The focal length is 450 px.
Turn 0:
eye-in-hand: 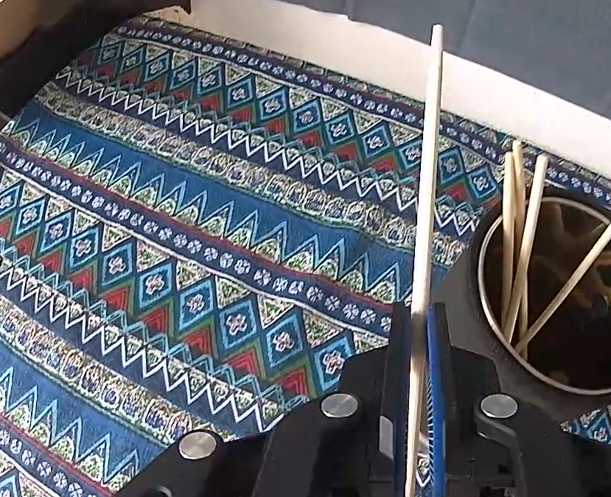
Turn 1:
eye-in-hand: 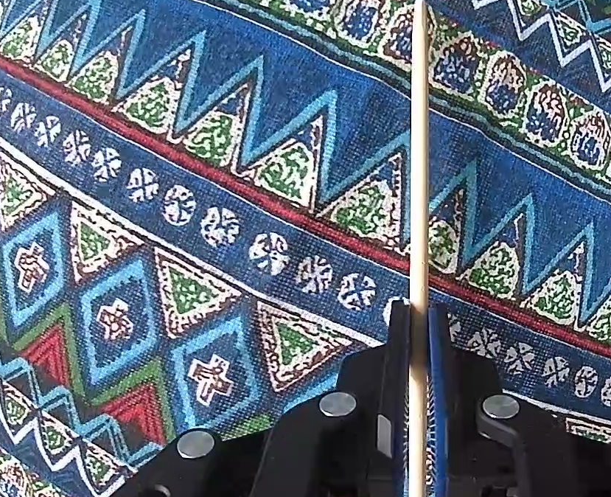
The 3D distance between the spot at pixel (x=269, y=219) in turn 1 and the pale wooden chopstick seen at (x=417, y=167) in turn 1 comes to 1.8in.
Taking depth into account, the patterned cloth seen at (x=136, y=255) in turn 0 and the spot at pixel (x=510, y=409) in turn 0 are 12.8in apart.
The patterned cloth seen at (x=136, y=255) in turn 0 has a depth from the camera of 13.7in.
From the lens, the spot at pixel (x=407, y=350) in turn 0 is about 4.0in away.
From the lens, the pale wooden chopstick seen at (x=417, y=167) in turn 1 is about 5.0in away.
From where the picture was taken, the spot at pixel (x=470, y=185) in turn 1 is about 5.3in away.
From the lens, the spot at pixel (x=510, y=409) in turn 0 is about 2.9in away.
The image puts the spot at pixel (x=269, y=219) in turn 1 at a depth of 5.3in.
